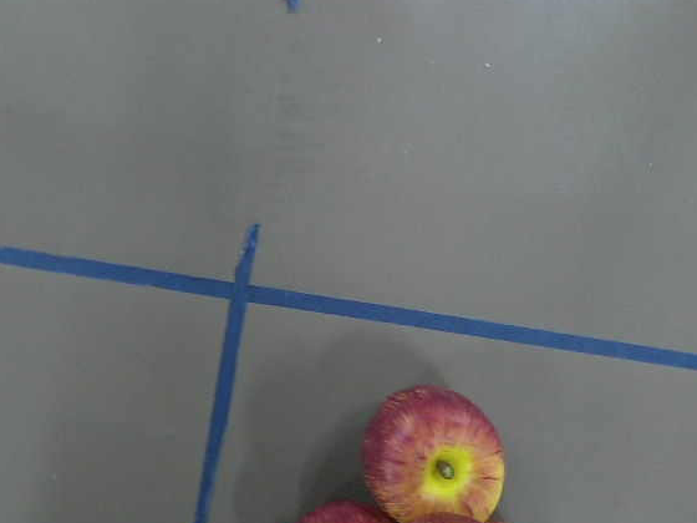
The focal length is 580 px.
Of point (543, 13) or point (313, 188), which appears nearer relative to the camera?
point (313, 188)

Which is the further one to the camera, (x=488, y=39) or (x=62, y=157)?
(x=488, y=39)

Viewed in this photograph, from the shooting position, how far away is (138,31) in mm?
338

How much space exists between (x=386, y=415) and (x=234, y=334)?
9.9 centimetres

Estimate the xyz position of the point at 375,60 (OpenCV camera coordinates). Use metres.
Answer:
(0.016, -0.122, 0.350)

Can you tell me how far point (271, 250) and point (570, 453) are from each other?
21.5 cm

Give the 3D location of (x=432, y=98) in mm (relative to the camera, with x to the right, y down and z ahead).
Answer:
(51, -100, 352)

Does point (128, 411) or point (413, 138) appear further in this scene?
point (413, 138)

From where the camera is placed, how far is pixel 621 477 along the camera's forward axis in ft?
1.136

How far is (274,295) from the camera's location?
13.16 inches

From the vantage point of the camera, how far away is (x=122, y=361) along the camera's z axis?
32.4 cm

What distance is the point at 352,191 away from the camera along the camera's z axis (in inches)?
13.53

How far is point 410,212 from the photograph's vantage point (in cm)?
34.6

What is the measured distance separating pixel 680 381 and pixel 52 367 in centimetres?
37.0

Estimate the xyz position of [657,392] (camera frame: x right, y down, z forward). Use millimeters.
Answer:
(190, 81, 353)

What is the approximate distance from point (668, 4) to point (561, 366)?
24.7 centimetres

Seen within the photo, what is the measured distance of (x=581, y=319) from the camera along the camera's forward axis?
352 mm

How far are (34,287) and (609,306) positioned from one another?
337 millimetres

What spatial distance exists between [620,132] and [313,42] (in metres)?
0.201

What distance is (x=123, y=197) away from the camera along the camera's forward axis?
33.0 cm

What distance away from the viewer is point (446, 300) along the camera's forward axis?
13.56 inches
